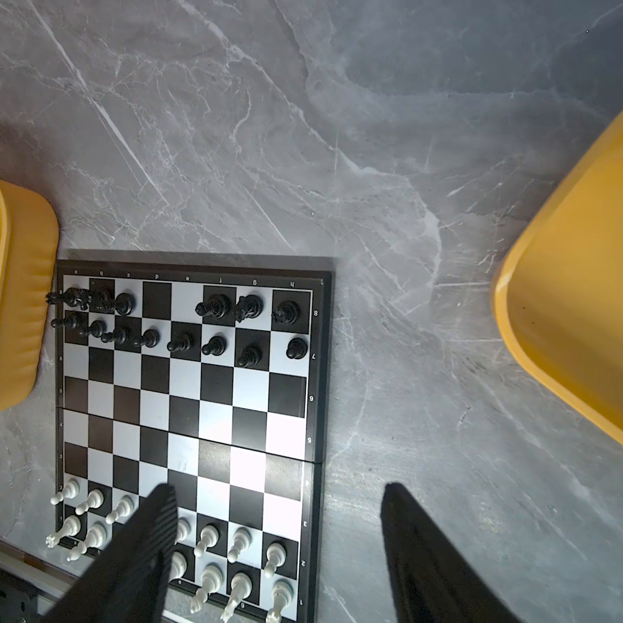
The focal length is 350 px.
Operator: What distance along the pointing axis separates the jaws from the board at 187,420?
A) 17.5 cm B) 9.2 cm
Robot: A) 17.5 cm
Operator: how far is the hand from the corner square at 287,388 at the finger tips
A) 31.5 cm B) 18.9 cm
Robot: B) 18.9 cm
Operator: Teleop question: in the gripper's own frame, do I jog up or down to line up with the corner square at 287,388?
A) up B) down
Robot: B) down
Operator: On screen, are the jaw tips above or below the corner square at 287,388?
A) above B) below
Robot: B) below
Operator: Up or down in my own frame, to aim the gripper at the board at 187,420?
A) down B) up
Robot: A) down
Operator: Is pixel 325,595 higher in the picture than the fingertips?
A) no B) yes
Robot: A) no
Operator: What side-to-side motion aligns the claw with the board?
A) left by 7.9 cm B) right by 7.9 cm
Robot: A) left by 7.9 cm
